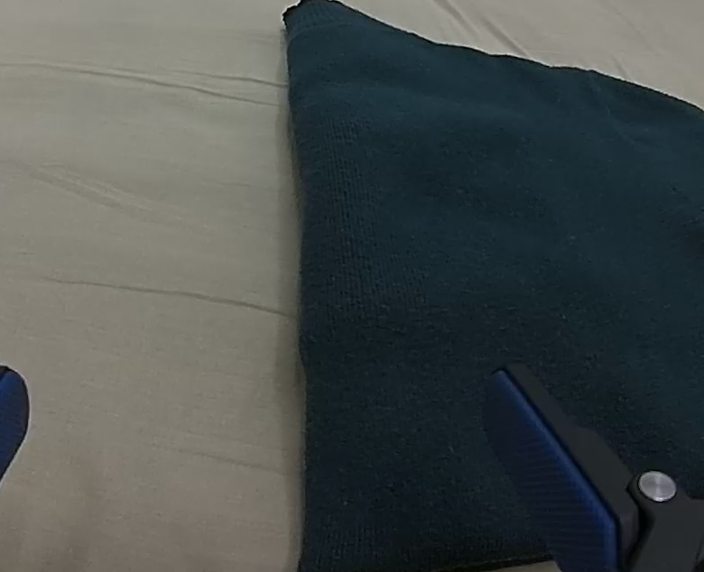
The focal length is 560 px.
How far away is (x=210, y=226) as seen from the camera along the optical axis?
0.244m

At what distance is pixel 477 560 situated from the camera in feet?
0.546

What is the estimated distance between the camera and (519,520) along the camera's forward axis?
0.172m

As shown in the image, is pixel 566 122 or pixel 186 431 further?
pixel 566 122

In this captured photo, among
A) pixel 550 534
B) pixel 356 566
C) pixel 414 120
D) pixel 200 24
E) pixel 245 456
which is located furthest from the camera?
pixel 200 24

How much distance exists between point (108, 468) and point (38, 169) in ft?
0.537

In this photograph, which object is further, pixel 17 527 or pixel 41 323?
pixel 41 323

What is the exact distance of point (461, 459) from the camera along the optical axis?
190 millimetres

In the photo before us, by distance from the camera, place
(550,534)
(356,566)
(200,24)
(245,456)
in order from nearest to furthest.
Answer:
(550,534), (356,566), (245,456), (200,24)

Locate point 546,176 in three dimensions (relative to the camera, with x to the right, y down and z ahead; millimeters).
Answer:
(106, -55, 281)

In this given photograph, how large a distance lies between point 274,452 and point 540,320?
0.399ft

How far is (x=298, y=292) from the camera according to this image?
0.764 ft

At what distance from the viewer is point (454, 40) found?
349 millimetres

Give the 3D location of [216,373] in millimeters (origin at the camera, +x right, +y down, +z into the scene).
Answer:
(-52, 35, 210)

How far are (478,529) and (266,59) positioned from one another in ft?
0.912

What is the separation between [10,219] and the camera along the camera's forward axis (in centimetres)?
23.1

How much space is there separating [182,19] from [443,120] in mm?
192

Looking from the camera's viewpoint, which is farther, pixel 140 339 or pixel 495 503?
pixel 140 339

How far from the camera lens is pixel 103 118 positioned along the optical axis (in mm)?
272

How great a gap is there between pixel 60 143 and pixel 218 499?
0.666 feet

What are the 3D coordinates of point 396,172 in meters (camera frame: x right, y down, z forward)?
(0.022, -0.053, 0.260)

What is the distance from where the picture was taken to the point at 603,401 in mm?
213

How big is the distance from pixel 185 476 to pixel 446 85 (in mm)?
250
